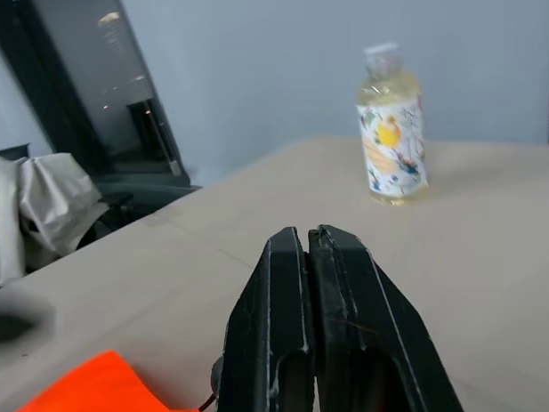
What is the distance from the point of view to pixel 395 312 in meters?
0.063

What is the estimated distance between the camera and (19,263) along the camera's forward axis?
41.96 inches

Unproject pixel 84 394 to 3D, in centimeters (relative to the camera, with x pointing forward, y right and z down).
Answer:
(25.0, -13.8, 13.7)

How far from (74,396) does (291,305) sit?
0.268 m

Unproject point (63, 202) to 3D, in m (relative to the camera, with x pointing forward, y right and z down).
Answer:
(1.138, -0.694, -0.012)

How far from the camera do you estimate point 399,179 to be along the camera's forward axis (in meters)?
0.386

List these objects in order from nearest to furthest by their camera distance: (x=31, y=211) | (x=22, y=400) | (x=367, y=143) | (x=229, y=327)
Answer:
(x=229, y=327) < (x=22, y=400) < (x=367, y=143) < (x=31, y=211)

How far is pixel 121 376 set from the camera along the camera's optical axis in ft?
0.855

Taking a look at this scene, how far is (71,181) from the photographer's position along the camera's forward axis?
120.4 centimetres

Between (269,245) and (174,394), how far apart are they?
0.227 m

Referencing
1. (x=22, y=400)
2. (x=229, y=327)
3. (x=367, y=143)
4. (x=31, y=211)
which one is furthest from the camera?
(x=31, y=211)

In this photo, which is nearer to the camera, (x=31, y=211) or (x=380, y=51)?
(x=380, y=51)

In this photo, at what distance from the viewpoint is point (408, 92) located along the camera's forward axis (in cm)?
35.6

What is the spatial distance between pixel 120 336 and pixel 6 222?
0.994 m

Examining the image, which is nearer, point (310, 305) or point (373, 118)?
point (310, 305)

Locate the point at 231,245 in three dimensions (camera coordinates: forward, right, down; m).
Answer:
(0.435, -0.053, 0.049)

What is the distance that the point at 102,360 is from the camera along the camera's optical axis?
28.4 centimetres

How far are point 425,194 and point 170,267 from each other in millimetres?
318

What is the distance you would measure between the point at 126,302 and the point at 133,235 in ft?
0.648

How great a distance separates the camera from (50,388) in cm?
26.3

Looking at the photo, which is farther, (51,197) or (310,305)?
(51,197)

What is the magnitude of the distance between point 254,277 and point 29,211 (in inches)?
49.52

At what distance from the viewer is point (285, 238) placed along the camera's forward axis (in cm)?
8.3
